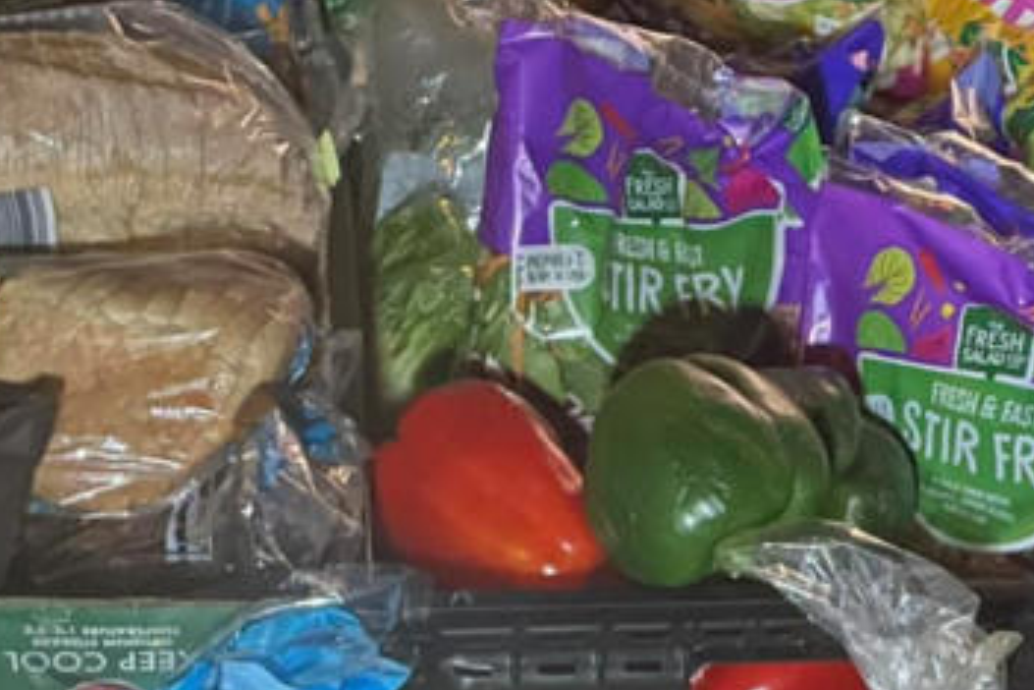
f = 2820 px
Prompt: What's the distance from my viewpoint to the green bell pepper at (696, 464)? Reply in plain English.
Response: Looks like 1030 mm.

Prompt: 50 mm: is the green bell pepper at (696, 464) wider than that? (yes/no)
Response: Yes

